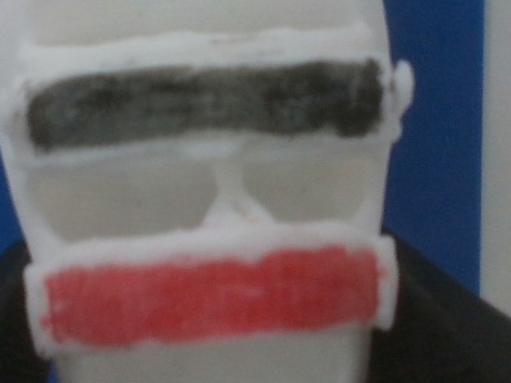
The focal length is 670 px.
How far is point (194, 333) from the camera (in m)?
0.083
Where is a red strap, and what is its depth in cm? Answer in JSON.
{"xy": [209, 298], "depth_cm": 8.2}
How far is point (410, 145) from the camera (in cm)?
16.3
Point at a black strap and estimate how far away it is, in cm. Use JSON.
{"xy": [204, 105], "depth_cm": 8.2}
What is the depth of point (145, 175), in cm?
8.5
